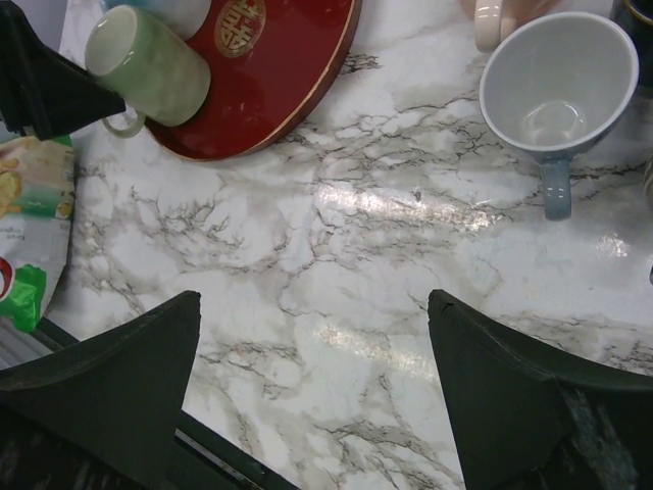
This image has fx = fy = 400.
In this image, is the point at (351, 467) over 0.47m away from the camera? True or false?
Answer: False.
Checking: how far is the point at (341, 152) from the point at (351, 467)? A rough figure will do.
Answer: About 0.27m, straight-line.
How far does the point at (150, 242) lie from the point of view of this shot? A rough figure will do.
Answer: 0.47m, roughly.
